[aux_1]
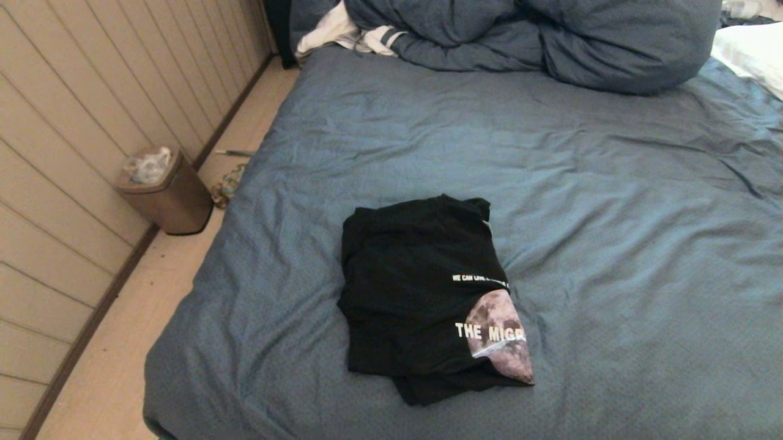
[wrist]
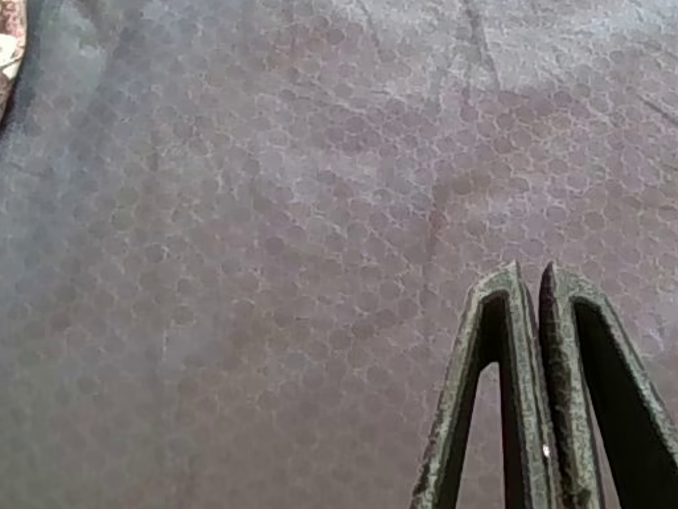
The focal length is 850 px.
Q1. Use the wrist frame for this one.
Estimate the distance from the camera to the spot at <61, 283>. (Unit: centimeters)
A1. About 29.0 cm.

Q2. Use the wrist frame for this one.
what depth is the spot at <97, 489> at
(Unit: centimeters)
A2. About 27.0 cm.

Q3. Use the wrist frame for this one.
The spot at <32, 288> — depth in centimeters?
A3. About 29.1 cm.

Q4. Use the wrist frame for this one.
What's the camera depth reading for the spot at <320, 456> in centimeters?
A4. About 25.5 cm.

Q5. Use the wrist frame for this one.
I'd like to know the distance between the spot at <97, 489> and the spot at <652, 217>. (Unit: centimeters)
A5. About 19.1 cm.

